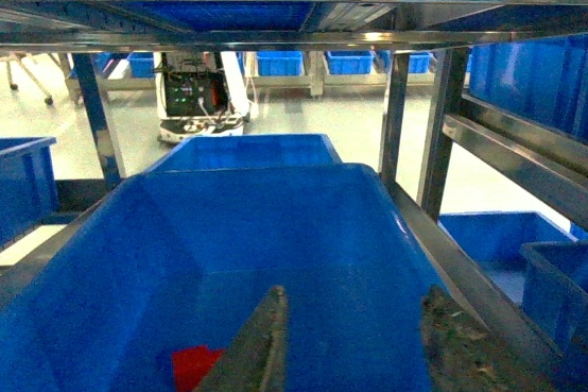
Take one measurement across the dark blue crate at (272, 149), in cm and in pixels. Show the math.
Real size ≈ 33.6 cm
Endpoints: (167, 154), (333, 147)
Apparent size = √((333 - 167)² + (154 - 147)²) = 166 px
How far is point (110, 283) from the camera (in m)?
0.462
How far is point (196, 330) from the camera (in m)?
0.537
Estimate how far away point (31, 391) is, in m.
0.317
